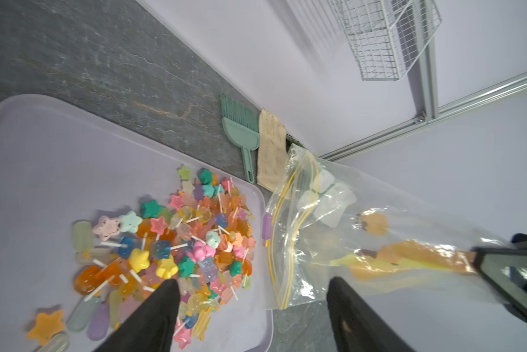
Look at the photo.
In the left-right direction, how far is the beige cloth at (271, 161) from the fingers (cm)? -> Best guess: 6.0 cm to the right.
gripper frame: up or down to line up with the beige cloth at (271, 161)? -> Move down.
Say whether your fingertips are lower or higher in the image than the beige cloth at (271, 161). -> The fingertips are lower in the image.
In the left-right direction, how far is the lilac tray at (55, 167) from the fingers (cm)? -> Best guess: 19.3 cm to the left.
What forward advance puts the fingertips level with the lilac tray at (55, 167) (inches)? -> 4.7 in in the pointing direction.
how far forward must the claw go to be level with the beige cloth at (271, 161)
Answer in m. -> 0.418 m along the approach axis.
